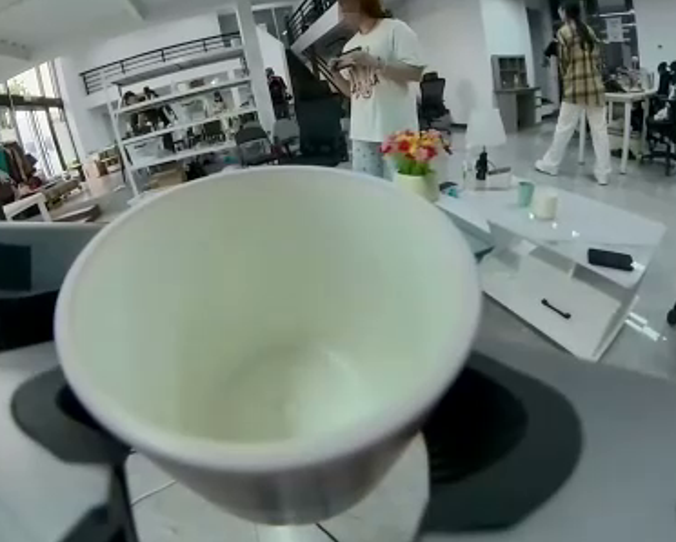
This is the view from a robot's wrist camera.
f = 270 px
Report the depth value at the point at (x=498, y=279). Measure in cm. 127 cm.
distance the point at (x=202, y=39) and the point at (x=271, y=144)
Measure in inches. 109 in or so.
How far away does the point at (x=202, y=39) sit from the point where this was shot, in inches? The point at (x=202, y=39) sits about 126 in away.
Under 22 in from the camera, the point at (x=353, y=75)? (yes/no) no
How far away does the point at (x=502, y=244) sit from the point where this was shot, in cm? Looks like 139 cm.
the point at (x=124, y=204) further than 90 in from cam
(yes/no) yes
